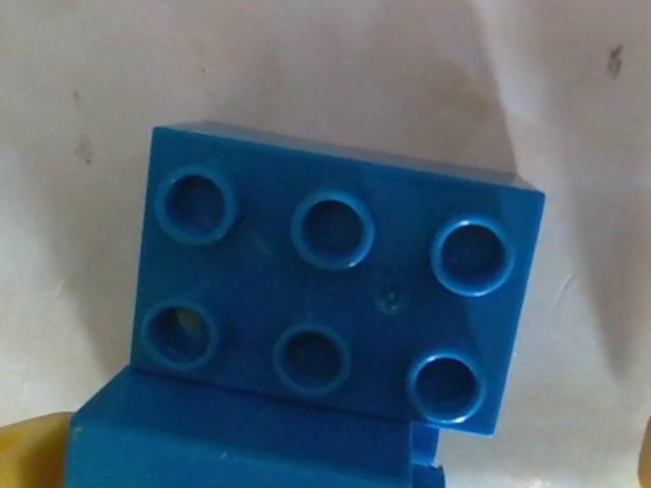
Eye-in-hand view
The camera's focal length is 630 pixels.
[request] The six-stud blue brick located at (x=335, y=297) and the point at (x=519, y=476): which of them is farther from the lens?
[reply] The point at (x=519, y=476) is further away.
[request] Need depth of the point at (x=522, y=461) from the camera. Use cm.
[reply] I'd say 10cm.
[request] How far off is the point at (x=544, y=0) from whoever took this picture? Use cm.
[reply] About 8cm.
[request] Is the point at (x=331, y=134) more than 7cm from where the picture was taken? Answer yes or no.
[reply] Yes
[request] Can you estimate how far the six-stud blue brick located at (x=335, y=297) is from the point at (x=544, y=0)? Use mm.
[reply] Around 50mm.
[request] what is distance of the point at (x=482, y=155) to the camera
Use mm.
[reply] Approximately 90mm.
